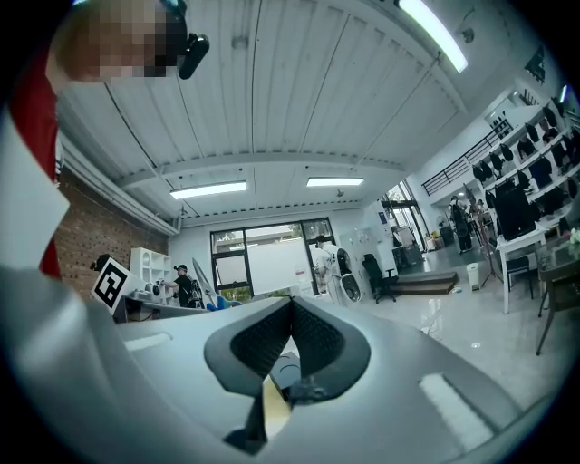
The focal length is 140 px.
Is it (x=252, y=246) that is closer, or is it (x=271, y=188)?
(x=271, y=188)

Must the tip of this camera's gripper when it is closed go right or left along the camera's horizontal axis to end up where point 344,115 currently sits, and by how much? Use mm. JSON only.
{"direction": "right", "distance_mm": 694}

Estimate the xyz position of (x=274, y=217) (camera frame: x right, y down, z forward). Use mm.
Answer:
(-478, -355, 3806)

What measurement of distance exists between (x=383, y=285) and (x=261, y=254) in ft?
9.972

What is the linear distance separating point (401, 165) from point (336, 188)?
1686 mm

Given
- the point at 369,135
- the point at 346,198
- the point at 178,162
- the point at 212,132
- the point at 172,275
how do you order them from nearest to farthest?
the point at 212,132 → the point at 178,162 → the point at 369,135 → the point at 172,275 → the point at 346,198

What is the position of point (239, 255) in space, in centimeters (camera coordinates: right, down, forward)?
(-134.8, 64.4, 343.2)

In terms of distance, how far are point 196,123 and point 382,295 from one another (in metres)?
4.478

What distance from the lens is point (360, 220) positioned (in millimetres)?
4150

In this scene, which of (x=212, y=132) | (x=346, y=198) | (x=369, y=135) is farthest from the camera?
(x=346, y=198)

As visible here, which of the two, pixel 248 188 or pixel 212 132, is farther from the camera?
pixel 248 188

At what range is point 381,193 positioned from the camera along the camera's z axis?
3286 millimetres

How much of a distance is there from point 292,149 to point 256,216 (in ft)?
6.625

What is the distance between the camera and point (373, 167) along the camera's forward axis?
2.240 meters

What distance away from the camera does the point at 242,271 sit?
333.2 cm

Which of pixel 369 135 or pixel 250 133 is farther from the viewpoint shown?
pixel 369 135

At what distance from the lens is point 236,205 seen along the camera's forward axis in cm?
306.6

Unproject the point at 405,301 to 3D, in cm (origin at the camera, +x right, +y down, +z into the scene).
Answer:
(220.4, 136.6, 201.0)

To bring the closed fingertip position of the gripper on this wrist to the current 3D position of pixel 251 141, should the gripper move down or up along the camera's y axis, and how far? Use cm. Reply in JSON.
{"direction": "up", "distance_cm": 122.1}

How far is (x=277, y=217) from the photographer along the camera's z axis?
3.828m

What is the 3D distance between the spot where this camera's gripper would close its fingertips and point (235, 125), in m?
1.867

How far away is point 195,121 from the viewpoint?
1.088 meters

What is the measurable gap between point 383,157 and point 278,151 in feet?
6.874

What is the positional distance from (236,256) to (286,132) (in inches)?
118.55

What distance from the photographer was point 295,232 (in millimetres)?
3882

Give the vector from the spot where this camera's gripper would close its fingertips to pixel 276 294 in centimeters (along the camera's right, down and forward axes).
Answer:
(-36.0, 157.5, 320.3)

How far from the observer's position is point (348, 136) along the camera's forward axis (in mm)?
1734
